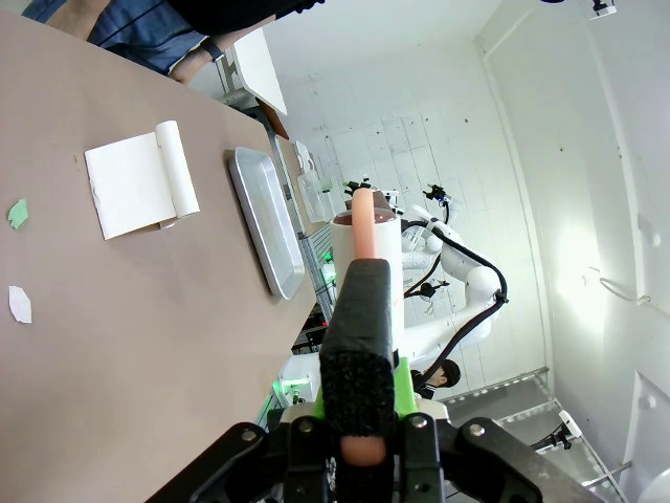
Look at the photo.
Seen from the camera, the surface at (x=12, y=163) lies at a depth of 24.1 cm.
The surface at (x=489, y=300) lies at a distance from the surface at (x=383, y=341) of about 103.8 cm.
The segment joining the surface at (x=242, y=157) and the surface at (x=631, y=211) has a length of 229.5 cm.
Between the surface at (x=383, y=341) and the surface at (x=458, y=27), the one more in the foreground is the surface at (x=383, y=341).
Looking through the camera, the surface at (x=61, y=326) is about 27.0 cm away.
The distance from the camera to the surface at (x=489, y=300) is 103.3 cm.
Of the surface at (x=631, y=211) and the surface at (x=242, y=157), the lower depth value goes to the surface at (x=242, y=157).
